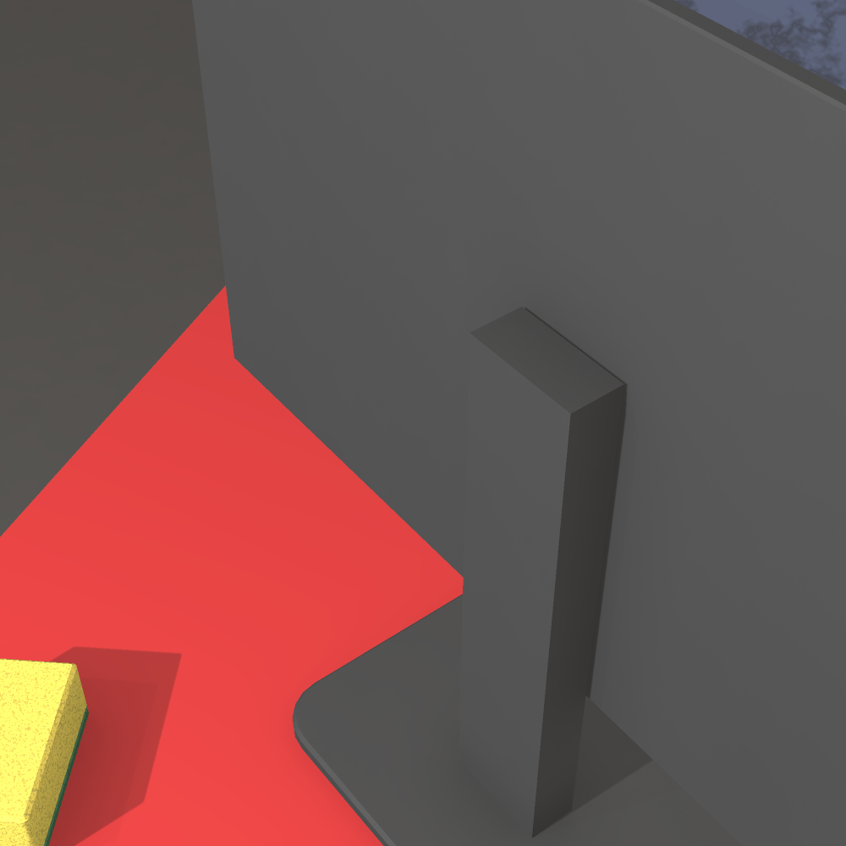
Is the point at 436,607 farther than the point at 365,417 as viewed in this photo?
Yes

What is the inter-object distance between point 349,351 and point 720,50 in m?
0.306

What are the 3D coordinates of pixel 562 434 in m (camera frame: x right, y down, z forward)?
(0.049, 0.004, 0.509)

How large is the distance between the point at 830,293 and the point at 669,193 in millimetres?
64

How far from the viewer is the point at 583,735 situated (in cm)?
72.4

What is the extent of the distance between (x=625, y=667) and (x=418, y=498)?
5.52 inches

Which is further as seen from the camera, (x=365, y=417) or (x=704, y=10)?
(x=704, y=10)

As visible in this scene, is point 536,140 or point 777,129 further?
point 536,140

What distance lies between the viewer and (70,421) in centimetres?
204.4

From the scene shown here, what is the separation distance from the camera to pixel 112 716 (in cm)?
74.5

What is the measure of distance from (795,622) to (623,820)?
0.235 metres

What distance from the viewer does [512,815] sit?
69.0cm

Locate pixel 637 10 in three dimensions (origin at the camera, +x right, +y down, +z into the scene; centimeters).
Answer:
(6.3, -12.1, 42.6)

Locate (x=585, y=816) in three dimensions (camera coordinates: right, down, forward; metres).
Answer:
(0.077, 0.186, 0.691)

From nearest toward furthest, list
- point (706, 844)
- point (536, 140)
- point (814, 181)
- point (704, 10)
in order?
point (814, 181), point (536, 140), point (706, 844), point (704, 10)

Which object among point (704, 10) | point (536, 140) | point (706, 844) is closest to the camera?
point (536, 140)

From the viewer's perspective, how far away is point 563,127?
478 mm

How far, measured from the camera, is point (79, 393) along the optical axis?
6.846 feet

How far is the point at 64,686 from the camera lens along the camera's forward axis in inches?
27.91

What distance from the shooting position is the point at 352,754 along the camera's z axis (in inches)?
28.22

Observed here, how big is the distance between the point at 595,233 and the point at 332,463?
0.417 metres

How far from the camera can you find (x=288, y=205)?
0.667 metres

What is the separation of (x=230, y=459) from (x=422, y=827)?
283 millimetres
